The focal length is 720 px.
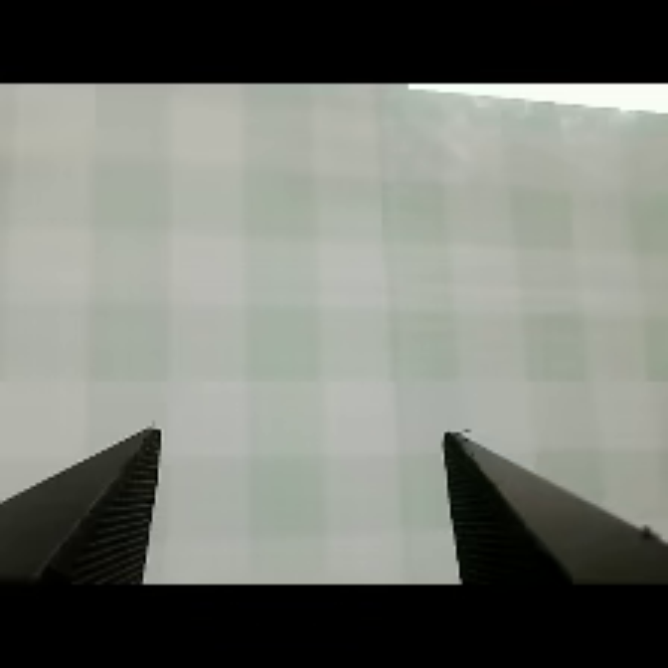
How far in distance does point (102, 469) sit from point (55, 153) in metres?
0.308

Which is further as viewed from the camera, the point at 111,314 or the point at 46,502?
the point at 111,314

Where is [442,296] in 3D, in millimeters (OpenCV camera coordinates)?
(73, -27, 396)

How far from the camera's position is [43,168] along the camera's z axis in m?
0.365

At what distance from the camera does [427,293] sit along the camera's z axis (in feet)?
1.295

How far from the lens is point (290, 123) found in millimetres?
398

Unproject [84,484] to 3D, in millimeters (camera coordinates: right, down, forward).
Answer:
(-30, 19, 96)

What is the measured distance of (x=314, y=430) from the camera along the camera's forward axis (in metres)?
0.367

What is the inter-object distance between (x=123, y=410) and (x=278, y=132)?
0.172 m

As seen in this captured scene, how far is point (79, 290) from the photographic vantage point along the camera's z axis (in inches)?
14.08

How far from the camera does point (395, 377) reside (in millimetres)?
381

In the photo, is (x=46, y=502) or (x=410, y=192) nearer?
(x=46, y=502)

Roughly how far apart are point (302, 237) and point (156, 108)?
0.341 ft

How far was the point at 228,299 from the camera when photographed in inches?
14.65

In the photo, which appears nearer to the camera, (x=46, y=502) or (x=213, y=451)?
(x=46, y=502)

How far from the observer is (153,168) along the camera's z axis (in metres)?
0.377

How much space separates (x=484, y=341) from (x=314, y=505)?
0.130 m

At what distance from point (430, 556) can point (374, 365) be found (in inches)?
4.02

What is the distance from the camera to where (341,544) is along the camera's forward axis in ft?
1.174

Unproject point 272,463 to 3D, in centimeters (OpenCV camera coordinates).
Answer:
(-1.9, 5.9, 35.9)

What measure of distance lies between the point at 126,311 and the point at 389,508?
0.166 m
